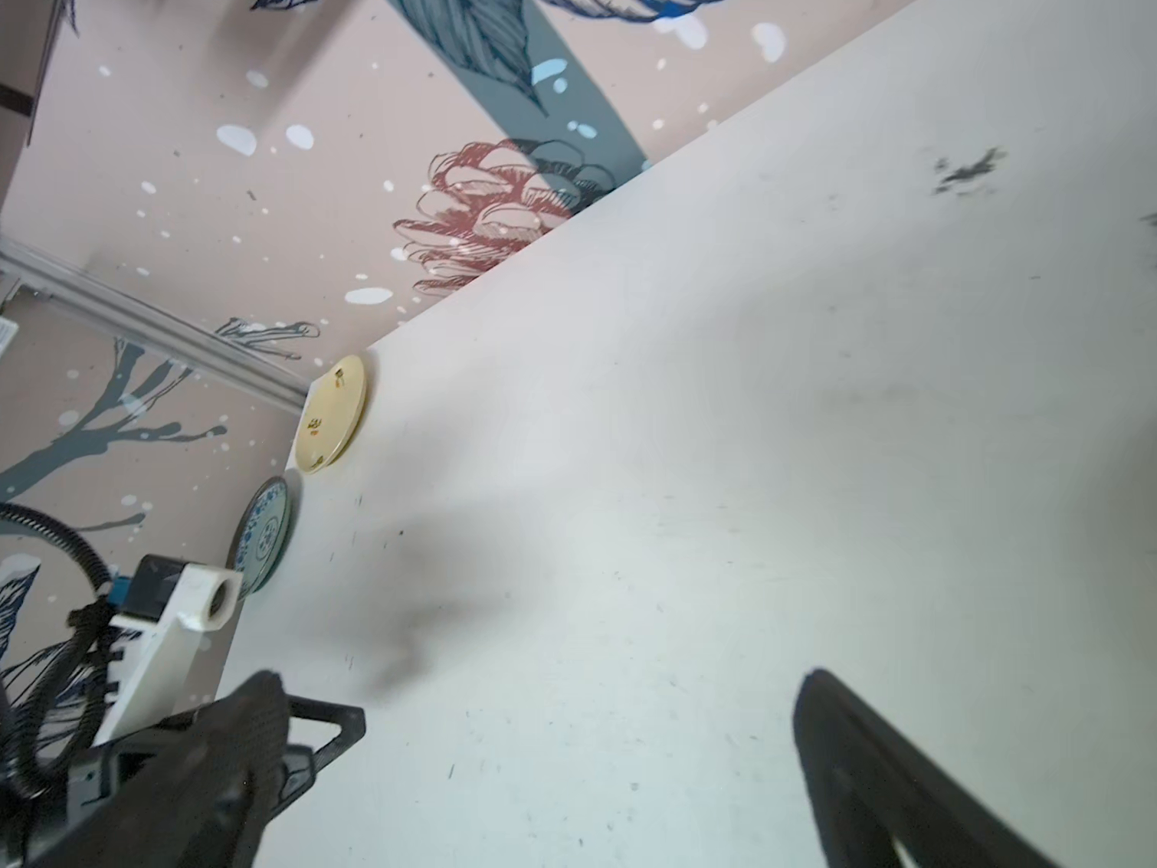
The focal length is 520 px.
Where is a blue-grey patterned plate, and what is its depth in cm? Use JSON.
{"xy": [260, 537], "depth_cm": 68.1}
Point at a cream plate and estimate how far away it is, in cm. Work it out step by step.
Location: (337, 394)
Opposite edges: (313, 470), (349, 356)
Apparent size = sqrt((349 - 313)^2 + (470 - 356)^2) = 120 px
Actual size: about 14.5 cm
Distance = focal length * actual size / apparent size = 520 * 14.5 / 120 = 62.8 cm
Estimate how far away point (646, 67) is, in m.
0.388
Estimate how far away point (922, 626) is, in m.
0.204
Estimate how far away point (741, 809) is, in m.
0.221
